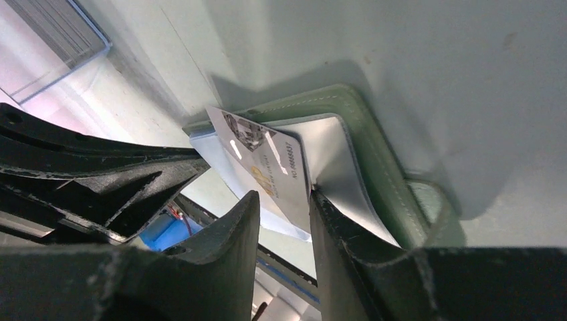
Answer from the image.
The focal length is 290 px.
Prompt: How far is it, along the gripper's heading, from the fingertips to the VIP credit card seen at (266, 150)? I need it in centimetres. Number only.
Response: 0.9

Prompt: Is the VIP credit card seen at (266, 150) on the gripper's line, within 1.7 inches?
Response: yes

